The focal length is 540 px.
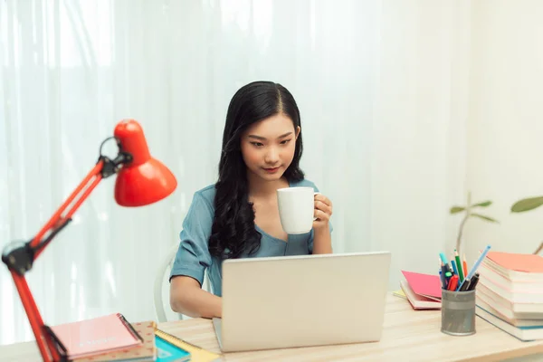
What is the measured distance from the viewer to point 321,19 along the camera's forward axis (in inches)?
88.0

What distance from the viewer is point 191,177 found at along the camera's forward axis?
6.82 feet

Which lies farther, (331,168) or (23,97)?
(331,168)

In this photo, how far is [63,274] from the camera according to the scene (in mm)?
1959

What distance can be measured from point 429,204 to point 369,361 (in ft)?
5.32

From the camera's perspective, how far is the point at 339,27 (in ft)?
7.45

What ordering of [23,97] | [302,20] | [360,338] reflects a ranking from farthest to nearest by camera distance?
[302,20], [23,97], [360,338]

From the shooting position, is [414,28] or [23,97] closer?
[23,97]

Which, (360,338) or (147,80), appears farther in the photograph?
(147,80)

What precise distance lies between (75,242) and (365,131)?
1.26 meters

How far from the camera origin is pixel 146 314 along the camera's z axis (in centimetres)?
207

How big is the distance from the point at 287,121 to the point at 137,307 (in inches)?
40.5

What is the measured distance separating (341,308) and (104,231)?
48.6 inches

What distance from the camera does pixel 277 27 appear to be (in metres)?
2.17

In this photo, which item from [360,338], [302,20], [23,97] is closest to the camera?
[360,338]

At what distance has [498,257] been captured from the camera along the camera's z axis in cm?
125

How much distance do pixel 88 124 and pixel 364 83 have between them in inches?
44.9

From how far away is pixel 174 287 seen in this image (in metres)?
1.40

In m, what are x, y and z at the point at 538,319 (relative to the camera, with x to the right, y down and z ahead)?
(0.56, 0.29, 1.13)

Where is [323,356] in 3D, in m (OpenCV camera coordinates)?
(0.10, 0.32, 1.00)

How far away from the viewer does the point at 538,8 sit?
2.11 metres

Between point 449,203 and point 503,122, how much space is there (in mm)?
446

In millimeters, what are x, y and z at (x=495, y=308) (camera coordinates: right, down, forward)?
(493, 280, 1191)
